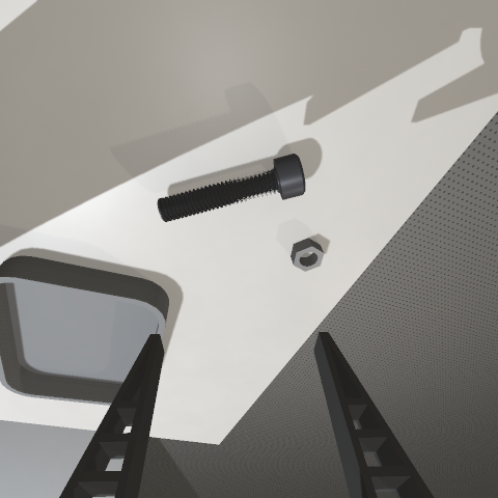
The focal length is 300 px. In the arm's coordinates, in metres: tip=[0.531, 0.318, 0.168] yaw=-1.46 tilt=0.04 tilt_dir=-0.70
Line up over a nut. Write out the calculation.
Nut: pixel (308, 259)
Where the gripper would land: (229, 200)
Error right in the image ≈ 0.076 m
Error up in the image ≈ -0.072 m
Image right, in the arm's axes = (cos(yaw), sin(yaw)) = (cos(-1.46), sin(-1.46)) = (0.111, -0.994)
Image up, in the arm's axes = (-sin(yaw), cos(yaw)) = (0.994, 0.111)
Move = error right · image right + error up · image up = 0.076 · (0.111, -0.994) + (-0.072) · (0.994, 0.111) = (-0.063, -0.084) m
New position = tip + move = (0.531, 0.318) + (-0.063, -0.084) = (0.468, 0.234) m
Distance to move = √((-0.063)² + (-0.084)²) = 0.105 m
Lined up to begin with (within 0.02 m)? 0.105 ≥ 0.02, so no
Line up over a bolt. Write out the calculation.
Bolt: pixel (237, 189)
Where the gripper would land: (229, 200)
Error right in the image ≈ 0.005 m
Error up in the image ≈ 0.010 m
Image right, in the arm's axes = (cos(yaw), sin(yaw)) = (cos(-1.46), sin(-1.46)) = (0.111, -0.994)
Image up, in the arm's axes = (-sin(yaw), cos(yaw)) = (0.994, 0.111)
Move = error right · image right + error up · image up = 0.005 · (0.111, -0.994) + 0.010 · (0.994, 0.111) = (0.010, -0.004) m
New position = tip + move = (0.531, 0.318) + (0.010, -0.004) = (0.541, 0.314) m
Distance to move = √(0.010² + (-0.004)²) = 0.011 m
Lined up to begin with (within 0.02 m)? 0.011 < 0.02, so yes
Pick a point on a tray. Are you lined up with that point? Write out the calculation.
Tray: pixel (67, 327)
Where the gripper would land: (229, 200)
Error right in the image ≈ -0.179 m
Error up in the image ≈ -0.159 m
Image right, in the arm's axes = (cos(yaw), sin(yaw)) = (cos(-1.46), sin(-1.46)) = (0.111, -0.994)
Image up, in the arm's axes = (-sin(yaw), cos(yaw)) = (0.994, 0.111)
Move = error right · image right + error up · image up = -0.179 · (0.111, -0.994) + (-0.159) · (0.994, 0.111) = (-0.178, 0.160) m
New position = tip + move = (0.531, 0.318) + (-0.178, 0.160) = (0.353, 0.478) m
Distance to move = √((-0.178)² + 0.160²) = 0.239 m
Lined up (within 0.02 m)? 0.239 ≥ 0.02, so no
